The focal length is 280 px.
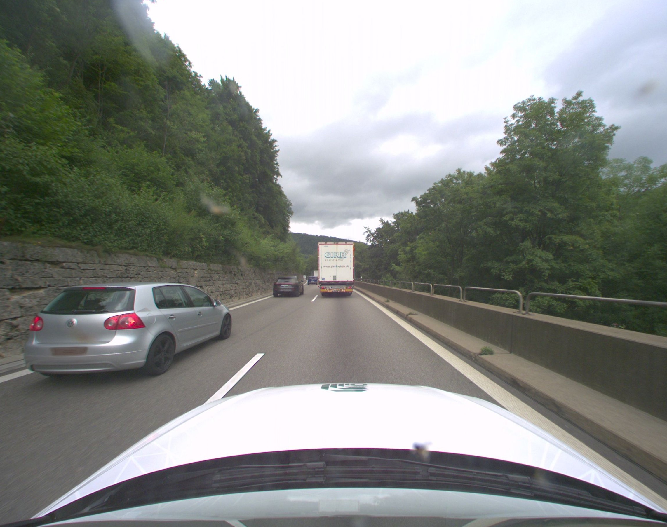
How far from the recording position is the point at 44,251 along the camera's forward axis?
6593 mm

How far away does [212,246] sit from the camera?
15.8 m

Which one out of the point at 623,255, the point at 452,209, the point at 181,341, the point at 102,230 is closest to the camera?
the point at 181,341

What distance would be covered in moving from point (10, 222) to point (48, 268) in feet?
3.63

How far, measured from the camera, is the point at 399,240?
52759 mm

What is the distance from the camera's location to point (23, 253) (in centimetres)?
613

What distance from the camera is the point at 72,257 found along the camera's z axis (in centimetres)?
731

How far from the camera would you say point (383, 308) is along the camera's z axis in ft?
44.0

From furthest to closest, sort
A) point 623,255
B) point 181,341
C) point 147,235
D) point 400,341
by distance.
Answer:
point 623,255 > point 147,235 > point 400,341 > point 181,341

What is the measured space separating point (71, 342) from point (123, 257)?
6947 mm

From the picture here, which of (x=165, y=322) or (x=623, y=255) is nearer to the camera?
(x=165, y=322)

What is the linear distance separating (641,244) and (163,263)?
19101 mm

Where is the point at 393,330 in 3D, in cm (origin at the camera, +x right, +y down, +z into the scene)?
(169, 188, 787)

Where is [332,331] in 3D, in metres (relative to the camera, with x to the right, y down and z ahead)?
(-0.02, 1.91, 7.99)

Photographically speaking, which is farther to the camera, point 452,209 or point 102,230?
point 452,209

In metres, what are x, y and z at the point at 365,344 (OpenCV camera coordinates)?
(0.72, 1.82, 6.33)

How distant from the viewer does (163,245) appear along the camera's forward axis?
11237 mm

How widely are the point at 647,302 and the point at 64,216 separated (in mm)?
19753

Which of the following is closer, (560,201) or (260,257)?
(560,201)

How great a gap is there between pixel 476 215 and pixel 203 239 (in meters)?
14.5

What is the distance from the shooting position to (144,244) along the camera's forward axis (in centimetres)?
1027

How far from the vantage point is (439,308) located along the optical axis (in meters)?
8.63

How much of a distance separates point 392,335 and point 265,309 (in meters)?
8.09
